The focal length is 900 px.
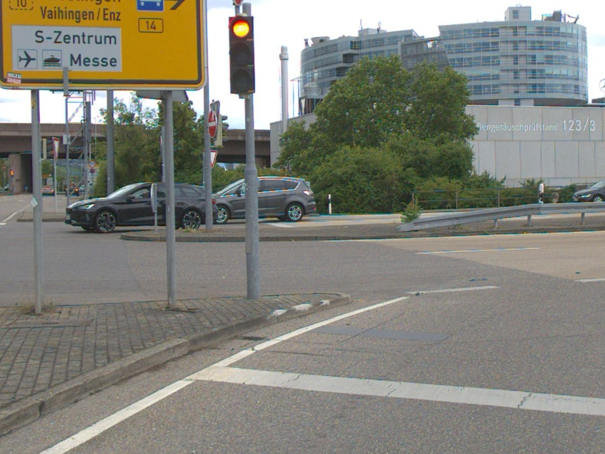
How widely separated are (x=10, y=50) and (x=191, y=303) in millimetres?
3409

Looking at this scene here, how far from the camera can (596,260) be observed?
56.4 ft

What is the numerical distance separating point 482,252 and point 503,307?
8362mm

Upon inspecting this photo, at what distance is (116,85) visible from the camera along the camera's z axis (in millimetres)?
10109

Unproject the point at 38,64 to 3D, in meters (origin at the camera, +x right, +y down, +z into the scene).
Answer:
(-3.45, -2.03, 11.98)

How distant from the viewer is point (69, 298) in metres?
12.6

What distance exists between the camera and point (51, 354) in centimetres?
739

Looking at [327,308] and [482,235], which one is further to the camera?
[482,235]

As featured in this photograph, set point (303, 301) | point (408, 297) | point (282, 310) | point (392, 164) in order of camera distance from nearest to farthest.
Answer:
point (282, 310), point (303, 301), point (408, 297), point (392, 164)

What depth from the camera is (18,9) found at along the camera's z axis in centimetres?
981

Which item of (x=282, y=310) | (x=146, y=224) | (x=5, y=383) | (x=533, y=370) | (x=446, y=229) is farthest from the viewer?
(x=146, y=224)

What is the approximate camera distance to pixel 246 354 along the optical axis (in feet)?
26.1

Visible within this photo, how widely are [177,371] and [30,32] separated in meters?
4.48

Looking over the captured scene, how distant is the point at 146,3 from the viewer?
10.1 meters

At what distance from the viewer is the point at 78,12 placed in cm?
996

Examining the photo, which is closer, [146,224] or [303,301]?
[303,301]

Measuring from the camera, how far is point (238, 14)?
35.0ft

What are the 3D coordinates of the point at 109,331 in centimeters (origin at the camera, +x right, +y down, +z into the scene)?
(-189, 97, 910)

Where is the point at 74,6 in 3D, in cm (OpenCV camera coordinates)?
(-248, -230, 993)

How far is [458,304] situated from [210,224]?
52.4 feet

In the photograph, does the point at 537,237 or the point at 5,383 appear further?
the point at 537,237

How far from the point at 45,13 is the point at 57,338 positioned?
361 cm

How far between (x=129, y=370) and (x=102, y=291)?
6.60 m
